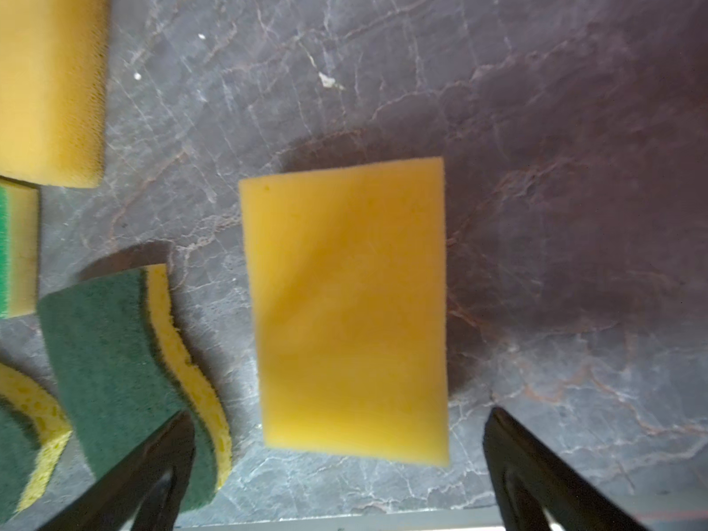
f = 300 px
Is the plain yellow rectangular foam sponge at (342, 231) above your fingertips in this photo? yes
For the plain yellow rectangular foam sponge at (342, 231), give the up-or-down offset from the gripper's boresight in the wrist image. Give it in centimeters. 5.1 up
